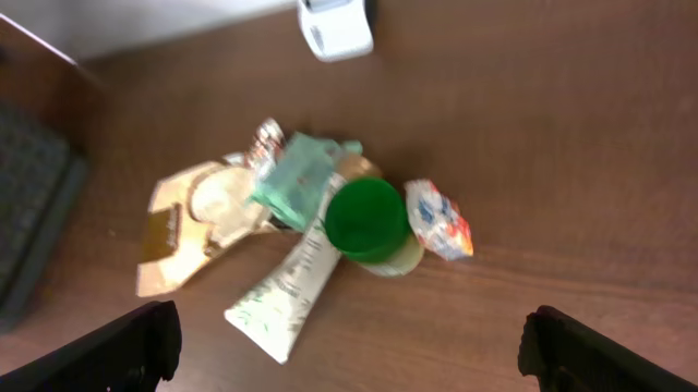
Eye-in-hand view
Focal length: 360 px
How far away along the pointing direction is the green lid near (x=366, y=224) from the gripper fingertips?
approximately 167 mm

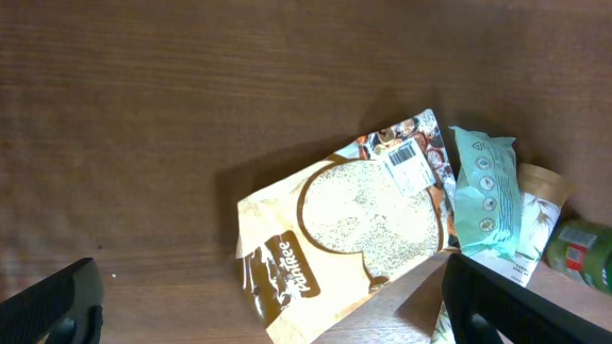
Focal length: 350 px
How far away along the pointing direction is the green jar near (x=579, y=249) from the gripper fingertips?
approximately 179 mm

